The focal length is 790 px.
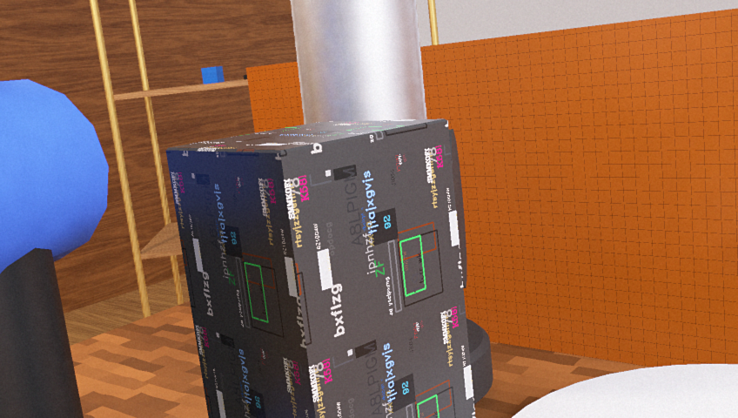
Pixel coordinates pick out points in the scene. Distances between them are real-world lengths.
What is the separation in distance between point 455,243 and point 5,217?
6.77 inches

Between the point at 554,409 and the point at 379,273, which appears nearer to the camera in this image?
the point at 379,273

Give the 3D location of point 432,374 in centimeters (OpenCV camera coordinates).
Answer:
(2.3, 6.0, 28.6)

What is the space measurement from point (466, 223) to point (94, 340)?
14.33 inches

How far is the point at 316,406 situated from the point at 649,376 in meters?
0.311

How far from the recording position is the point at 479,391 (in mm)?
508

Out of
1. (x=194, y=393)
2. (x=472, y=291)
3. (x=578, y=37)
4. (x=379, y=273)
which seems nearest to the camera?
(x=379, y=273)

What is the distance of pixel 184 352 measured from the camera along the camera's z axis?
673mm

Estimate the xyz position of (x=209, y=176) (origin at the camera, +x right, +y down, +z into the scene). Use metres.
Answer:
(-0.055, -0.011, 0.273)

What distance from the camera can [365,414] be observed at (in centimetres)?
26.6

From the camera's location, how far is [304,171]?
0.243 meters

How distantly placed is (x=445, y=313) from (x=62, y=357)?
0.174 m

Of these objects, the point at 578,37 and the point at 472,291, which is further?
the point at 472,291

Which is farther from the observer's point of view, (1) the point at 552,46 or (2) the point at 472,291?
(2) the point at 472,291

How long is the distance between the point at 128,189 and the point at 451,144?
91.3 centimetres

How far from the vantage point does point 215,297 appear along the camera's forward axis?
0.944 ft

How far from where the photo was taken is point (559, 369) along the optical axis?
0.551 m

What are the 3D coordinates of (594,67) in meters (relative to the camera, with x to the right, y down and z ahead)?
(0.183, -0.115, 0.640)

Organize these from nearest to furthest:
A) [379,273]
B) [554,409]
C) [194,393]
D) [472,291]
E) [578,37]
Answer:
[379,273] < [554,409] < [194,393] < [578,37] < [472,291]

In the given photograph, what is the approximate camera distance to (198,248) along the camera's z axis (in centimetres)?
29.0

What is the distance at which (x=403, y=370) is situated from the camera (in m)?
0.276

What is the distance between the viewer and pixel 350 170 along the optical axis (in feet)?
0.834

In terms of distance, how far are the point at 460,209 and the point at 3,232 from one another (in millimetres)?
304
